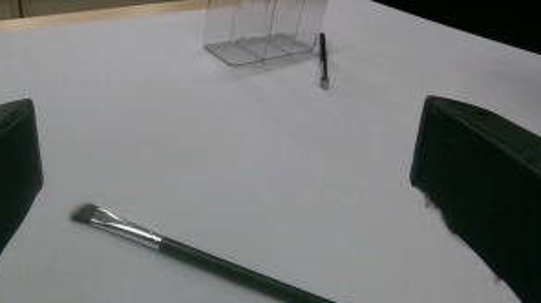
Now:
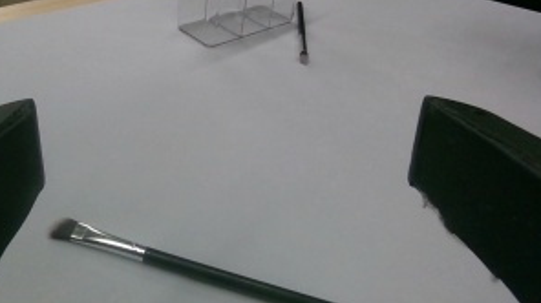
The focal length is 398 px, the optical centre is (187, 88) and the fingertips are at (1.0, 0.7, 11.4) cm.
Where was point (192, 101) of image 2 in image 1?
[213, 112]
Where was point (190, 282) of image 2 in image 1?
[202, 272]
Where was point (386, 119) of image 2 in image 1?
[402, 144]
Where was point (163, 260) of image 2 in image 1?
[178, 250]
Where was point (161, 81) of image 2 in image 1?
[184, 92]
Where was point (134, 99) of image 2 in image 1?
[156, 106]
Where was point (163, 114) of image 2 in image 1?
[184, 121]
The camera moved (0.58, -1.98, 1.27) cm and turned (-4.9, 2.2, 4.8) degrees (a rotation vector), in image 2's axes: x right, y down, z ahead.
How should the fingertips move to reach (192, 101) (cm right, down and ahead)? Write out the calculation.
Same point in image 1: (213, 112)
Lens distortion: small
Corrected for the turn = (213, 112) rotated by (4.9, -2.2, -4.8) degrees = (198, 76)
Disparity in y = 76 - 101 = -25 px
Pixels from centre = 76 - 88 = -12 px
Depth = (focal length * move down - pixels from centre * move ahead) / disparity = (398 * (-1.98) - (-12) * 1.27) / (-25) = (-788.04 - (-15.24)) / (-25) = -772.8 / (-25) = 30.9 cm
Right of the camera = (x - centre x) * depth / focal length = (192 - 187) * 30.9 / 398 = 0.4 cm
Down from the camera = (y - centre y) * depth / focal length = (101 - 88) * 30.9 / 398 = 1.0 cm
From the fingertips = (right, down, depth) - fingertips = (0.4, 1.0, 30.9) - (1.0, 0.7, 11.4) = (-0.6, 0.3, 19.5) cm
Between the fingers? no
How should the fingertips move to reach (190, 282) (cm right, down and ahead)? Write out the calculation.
Same point in image 1: (202, 272)
Lens distortion: small
Corrected for the turn = (202, 272) rotated by (4.9, -2.2, -4.8) degrees = (200, 231)
Disparity in y = 231 - 282 = -51 px
Pixels from centre = 231 - 88 = 143 px
Depth = (focal length * move down - pixels from centre * move ahead) / disparity = (398 * (-1.98) - 143 * 1.27) / (-51) = (-788.04 - 181.61) / (-51) = -969.65 / (-51) = 19.0 cm
Right of the camera = (x - centre x) * depth / focal length = (190 - 187) * 19.0 / 398 = 0.1 cm
Down from the camera = (y - centre y) * depth / focal length = (282 - 88) * 19.0 / 398 = 9.3 cm
From the fingertips = (right, down, depth) - fingertips = (0.1, 9.3, 19.0) - (1.0, 0.7, 11.4) = (-0.9, 8.6, 7.6) cm
Between the fingers? no
